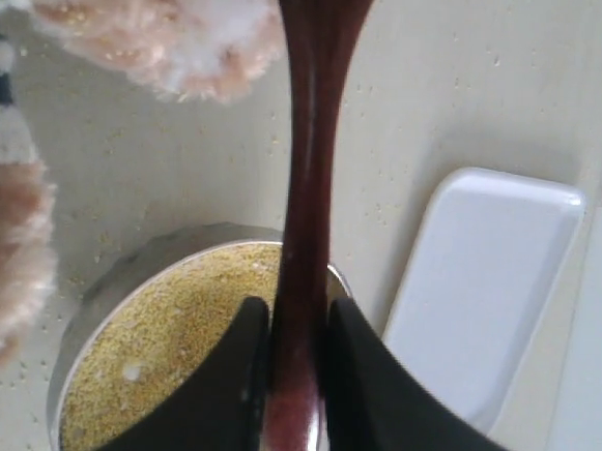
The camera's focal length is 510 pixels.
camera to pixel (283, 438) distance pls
4.5 in

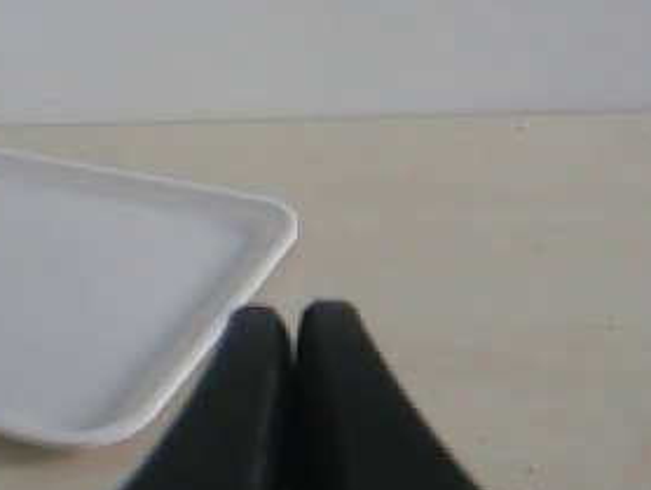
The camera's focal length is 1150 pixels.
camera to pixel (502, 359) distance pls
19.7 in

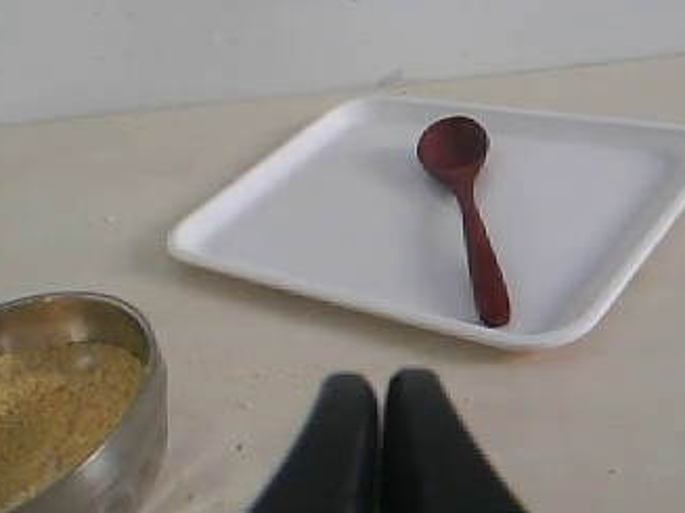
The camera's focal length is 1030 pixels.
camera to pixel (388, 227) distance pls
21.9 in

